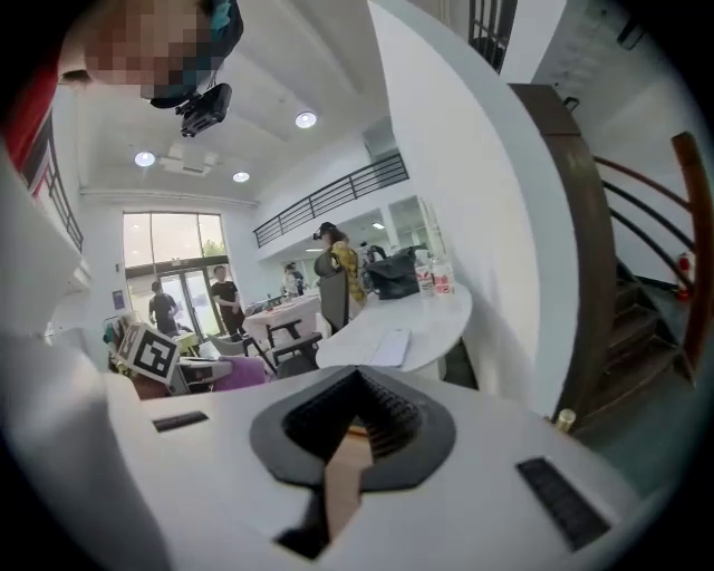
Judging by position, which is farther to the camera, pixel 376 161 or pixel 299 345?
pixel 376 161

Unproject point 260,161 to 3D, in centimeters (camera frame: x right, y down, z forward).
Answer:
(-308.2, -387.5, 425.5)

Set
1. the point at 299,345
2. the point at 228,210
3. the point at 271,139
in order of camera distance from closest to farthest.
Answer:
the point at 299,345 < the point at 271,139 < the point at 228,210

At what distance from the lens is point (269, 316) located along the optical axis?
5.210 ft

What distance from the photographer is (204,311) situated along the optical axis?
3.855 meters

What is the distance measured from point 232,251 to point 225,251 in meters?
0.273

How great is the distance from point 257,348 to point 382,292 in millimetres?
1317

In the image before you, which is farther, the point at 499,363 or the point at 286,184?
the point at 286,184

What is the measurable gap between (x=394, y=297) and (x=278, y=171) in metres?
6.127

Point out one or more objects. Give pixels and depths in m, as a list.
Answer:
- purple cloth (241,371): 0.274 m

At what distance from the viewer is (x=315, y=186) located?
4446 millimetres

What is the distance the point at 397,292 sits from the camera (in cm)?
86.5

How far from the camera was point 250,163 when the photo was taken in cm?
415.3

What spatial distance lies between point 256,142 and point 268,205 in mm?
2102

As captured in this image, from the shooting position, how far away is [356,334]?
22.17 inches

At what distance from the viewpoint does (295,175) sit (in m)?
4.589

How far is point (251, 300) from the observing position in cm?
493.2

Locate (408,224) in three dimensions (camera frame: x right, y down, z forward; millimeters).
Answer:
(1403, -1572, 4343)
